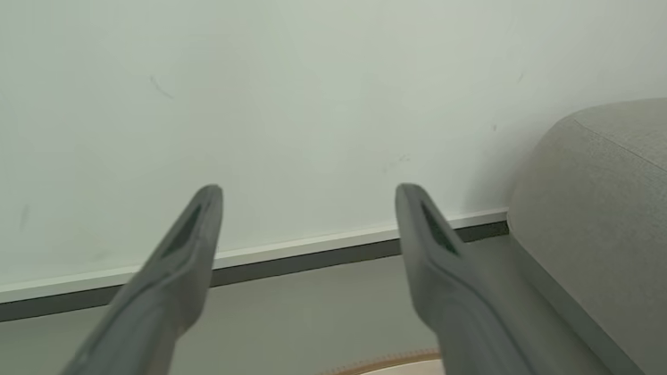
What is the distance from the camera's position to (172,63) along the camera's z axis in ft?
1.759

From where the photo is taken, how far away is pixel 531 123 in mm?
816

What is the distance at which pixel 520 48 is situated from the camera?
28.24 inches

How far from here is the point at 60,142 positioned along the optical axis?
537mm

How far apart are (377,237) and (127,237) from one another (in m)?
0.430

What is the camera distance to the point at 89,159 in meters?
0.564

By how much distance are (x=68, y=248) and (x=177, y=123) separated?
0.256 metres

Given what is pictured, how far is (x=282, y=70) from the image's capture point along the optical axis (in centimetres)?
59.4

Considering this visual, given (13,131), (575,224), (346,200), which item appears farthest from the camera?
(346,200)

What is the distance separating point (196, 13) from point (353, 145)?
312mm

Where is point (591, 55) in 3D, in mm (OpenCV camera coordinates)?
(452, -232, 780)

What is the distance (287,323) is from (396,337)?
172mm

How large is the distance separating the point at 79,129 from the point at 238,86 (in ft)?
0.698

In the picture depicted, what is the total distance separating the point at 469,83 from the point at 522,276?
360 millimetres

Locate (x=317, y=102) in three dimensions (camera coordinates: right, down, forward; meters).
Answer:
(-0.024, -0.126, 0.641)

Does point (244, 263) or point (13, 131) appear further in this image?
point (244, 263)

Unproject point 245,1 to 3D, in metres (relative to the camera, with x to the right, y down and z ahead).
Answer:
(-0.111, -0.233, 0.528)

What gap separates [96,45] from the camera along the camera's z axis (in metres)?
0.493

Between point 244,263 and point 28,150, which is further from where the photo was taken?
point 244,263

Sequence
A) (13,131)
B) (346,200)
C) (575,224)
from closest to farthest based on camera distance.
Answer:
(13,131) < (575,224) < (346,200)

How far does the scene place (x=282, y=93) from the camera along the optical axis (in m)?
0.613

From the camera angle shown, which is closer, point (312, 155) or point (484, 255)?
point (312, 155)

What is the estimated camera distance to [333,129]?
67.5 centimetres
